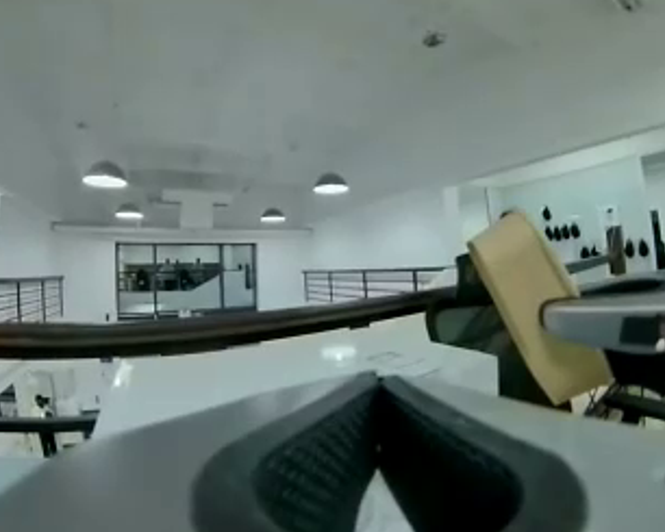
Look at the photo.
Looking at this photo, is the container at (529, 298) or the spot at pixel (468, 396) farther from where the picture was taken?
The container at (529, 298)

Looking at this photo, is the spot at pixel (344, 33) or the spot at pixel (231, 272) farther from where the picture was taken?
The spot at pixel (231, 272)

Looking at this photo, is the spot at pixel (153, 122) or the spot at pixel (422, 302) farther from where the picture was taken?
The spot at pixel (153, 122)

